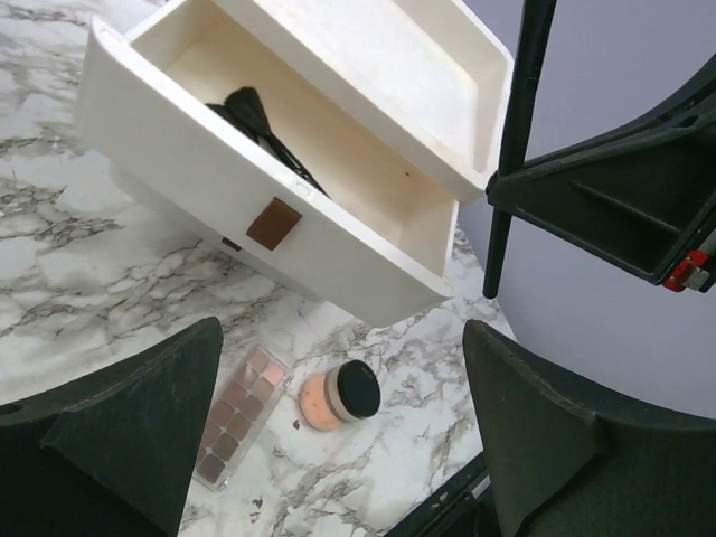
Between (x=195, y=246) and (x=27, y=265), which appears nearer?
(x=27, y=265)

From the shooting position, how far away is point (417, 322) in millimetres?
616

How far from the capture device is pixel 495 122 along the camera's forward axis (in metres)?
0.390

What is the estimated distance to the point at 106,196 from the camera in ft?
1.376

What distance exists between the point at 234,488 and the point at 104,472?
344 millimetres

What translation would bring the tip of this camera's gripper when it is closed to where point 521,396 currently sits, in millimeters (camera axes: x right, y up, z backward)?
(42, -8, 53)

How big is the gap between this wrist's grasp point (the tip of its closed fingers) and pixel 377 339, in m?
0.415

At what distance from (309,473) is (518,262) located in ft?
1.669

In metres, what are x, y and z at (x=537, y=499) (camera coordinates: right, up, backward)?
(0.036, -0.046, -0.089)

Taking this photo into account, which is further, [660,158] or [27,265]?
[27,265]

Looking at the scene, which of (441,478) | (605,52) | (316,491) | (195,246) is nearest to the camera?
(316,491)

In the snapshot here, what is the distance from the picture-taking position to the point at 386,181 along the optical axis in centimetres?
42.2

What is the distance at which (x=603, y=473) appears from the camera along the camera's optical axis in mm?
64

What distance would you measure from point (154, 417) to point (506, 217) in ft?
0.578

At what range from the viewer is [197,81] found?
32.5cm

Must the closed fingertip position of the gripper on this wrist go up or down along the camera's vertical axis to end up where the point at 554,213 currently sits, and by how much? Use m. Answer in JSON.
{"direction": "up", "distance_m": 0.047}

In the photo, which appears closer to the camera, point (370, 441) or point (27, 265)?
point (27, 265)

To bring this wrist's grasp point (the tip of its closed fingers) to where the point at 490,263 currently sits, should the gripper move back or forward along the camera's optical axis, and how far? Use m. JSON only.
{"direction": "forward", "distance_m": 0.079}

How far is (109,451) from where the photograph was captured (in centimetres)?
8.2

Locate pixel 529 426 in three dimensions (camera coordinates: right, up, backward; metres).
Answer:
(0.036, -0.032, -0.092)

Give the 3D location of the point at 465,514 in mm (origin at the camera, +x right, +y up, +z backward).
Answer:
(125, -287, -520)

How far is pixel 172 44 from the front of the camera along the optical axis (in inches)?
11.37

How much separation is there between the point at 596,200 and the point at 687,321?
21.25 inches

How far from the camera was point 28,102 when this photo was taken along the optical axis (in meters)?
0.410

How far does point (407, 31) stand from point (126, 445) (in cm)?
42.1

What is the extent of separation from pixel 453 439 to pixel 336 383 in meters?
0.210

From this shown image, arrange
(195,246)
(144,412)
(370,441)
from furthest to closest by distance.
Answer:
1. (370,441)
2. (195,246)
3. (144,412)
